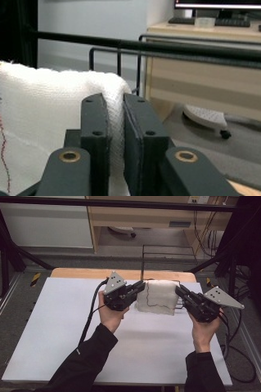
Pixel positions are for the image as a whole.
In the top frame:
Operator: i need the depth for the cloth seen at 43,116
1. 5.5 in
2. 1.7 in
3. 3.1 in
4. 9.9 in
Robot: 1
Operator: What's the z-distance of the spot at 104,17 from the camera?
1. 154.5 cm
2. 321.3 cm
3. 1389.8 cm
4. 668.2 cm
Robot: 1
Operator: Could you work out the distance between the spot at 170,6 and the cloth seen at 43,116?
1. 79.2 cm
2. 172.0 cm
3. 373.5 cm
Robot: 2
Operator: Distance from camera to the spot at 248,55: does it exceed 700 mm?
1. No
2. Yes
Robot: 2
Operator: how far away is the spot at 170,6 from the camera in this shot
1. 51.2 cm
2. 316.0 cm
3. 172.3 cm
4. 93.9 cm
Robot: 3
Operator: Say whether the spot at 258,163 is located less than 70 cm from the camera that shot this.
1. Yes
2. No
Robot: 2
